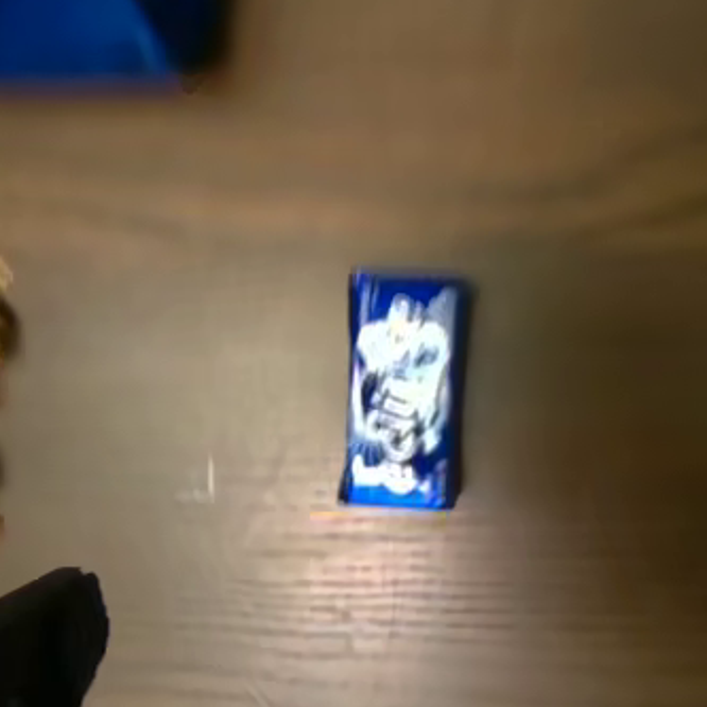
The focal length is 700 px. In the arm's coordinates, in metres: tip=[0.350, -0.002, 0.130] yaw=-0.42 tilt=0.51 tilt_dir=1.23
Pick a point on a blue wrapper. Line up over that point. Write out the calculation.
Blue wrapper: at (400, 389)
Going straight down, the gripper lands at: (463, 454)
Gap right in the image: about -0.021 m
Gap up in the image: about 0.021 m
Image right, in the arm's axes = (cos(yaw), sin(yaw)) = (cos(-0.42), sin(-0.42)) = (0.913, -0.408)
Image up, in the arm's axes = (-sin(yaw), cos(yaw)) = (0.408, 0.913)
Move = gap right * image right + gap up * image up = -0.021 * (0.913, -0.408) + 0.021 * (0.408, 0.913) = (-0.011, 0.028) m
Target = tip + move = (0.350, -0.002) + (-0.011, 0.028) = (0.339, 0.026) m
Length of the move = sqrt((-0.011)^2 + 0.028^2) = 0.030 m
Lined up before the move (within 0.02 m)? 0.030 >= 0.02, so no
